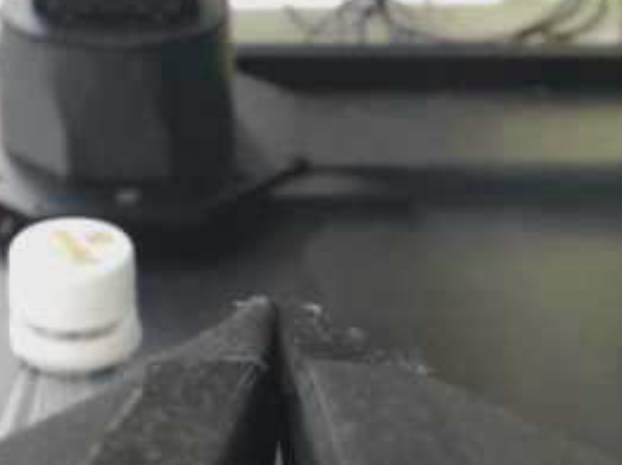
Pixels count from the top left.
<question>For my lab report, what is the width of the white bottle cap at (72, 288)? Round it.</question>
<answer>Probably around 3 cm.</answer>
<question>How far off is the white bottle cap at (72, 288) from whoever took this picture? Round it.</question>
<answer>Approximately 37 cm.</answer>
